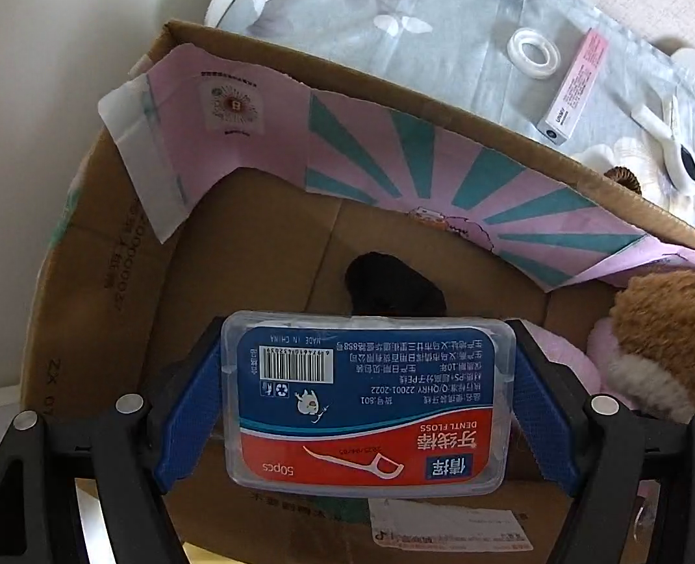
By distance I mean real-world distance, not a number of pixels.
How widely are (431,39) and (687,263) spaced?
0.748 feet

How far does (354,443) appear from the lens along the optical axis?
9.8 cm

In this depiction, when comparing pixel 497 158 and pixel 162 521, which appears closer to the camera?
pixel 162 521

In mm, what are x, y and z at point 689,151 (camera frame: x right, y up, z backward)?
(304, 108, -243)

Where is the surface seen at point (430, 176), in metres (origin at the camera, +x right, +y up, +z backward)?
(0.037, 0.047, -0.172)

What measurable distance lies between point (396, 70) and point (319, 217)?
119mm

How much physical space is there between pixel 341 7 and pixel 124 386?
0.29m

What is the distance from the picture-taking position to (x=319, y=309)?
226mm

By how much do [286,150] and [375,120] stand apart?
63mm

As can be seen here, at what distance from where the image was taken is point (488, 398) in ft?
0.32

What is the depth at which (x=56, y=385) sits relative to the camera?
134mm

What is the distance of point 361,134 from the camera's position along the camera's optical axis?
0.16 meters

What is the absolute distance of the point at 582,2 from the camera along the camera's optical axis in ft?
0.80

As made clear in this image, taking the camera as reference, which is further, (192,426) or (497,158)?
(497,158)

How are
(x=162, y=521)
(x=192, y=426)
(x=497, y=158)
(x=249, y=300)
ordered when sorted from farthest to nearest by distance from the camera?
(x=249, y=300) → (x=497, y=158) → (x=192, y=426) → (x=162, y=521)

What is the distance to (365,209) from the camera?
23.3 cm

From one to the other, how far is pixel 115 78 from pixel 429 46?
0.23 m

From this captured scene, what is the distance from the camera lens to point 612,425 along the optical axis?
0.07m

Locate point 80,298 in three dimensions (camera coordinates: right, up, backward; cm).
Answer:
(-11.5, -1.0, -14.4)

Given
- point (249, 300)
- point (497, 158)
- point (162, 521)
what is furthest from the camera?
point (249, 300)

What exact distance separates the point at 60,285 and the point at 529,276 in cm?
24.4

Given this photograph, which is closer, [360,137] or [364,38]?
[360,137]

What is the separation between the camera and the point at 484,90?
0.823 feet
